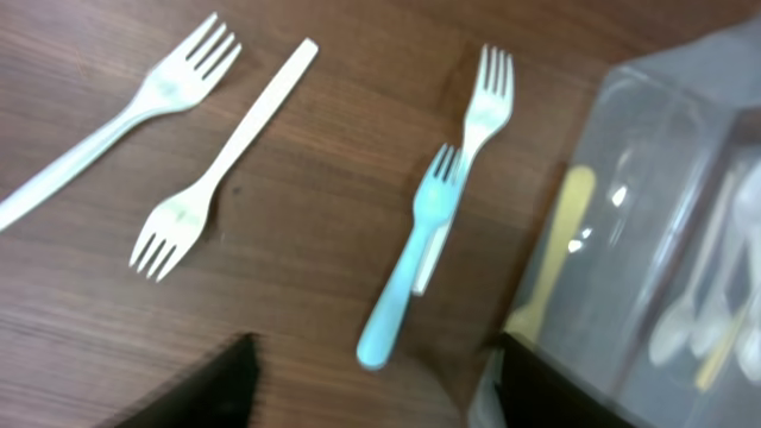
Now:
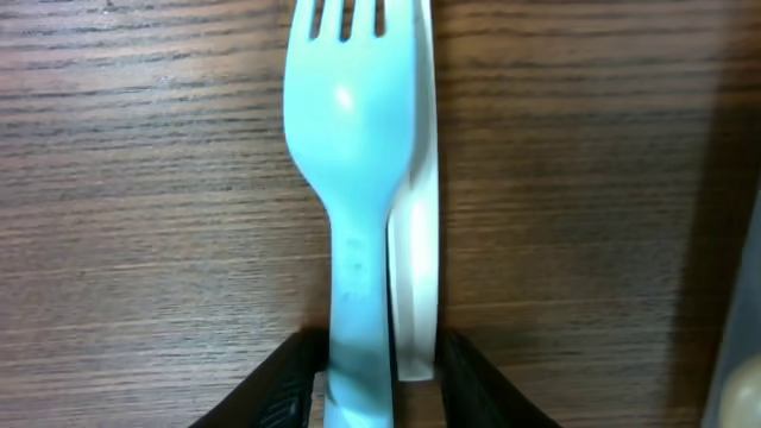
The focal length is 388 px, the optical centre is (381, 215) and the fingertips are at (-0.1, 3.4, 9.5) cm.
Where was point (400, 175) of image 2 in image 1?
[441, 223]
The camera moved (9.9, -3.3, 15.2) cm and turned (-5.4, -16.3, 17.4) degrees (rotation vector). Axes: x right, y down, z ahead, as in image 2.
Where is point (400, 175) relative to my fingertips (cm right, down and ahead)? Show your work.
Match in image 1: (441, 223)
Lens distortion: small
Without the rotation = (441, 223) rotated by (5.4, 16.3, -17.4) degrees = (555, 148)
Disparity in x = 555 - 400 = 155 px
Pixels from centre = 555 - 381 = 174 px
Depth = (focal length * move right - pixels from centre * move ahead) / disparity = (388 * 9.9 - 174 * 15.2) / 155 = (3841.2 - 2644.8) / 155 = 1196.4 / 155 = 7.7 cm
Right of the camera = (x - centre x) * depth / focal length = (400 - 381) * 7.7 / 388 = 0.4 cm
Down from the camera = (y - centre y) * depth / focal length = (175 - 215) * 7.7 / 388 = -0.8 cm
Offset = (right, down, depth) - fingertips = (0.4, -0.8, 7.7) - (-0.1, 3.4, 9.5) = (0.5, -4.2, -1.8) cm
Between the fingers? no
